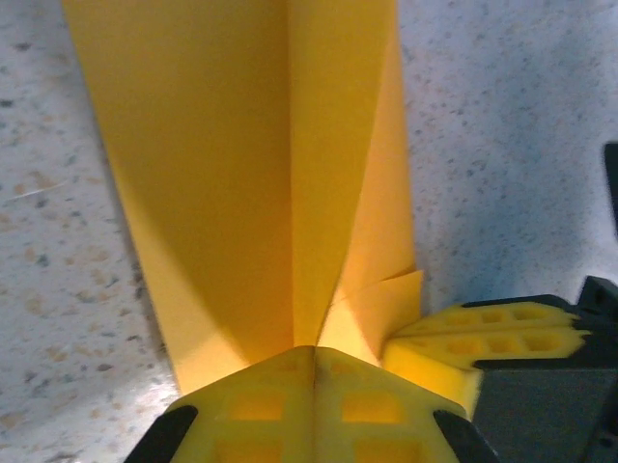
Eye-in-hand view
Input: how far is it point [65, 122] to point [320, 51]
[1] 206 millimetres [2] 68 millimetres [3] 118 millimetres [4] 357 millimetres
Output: 2
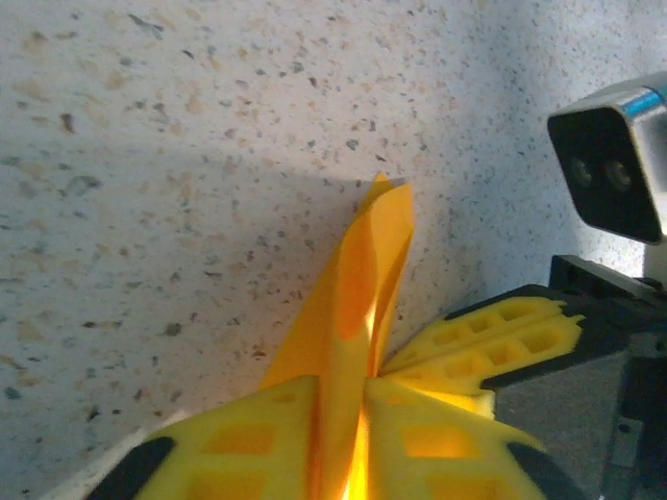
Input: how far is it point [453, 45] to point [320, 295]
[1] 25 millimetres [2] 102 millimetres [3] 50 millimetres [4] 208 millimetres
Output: 2
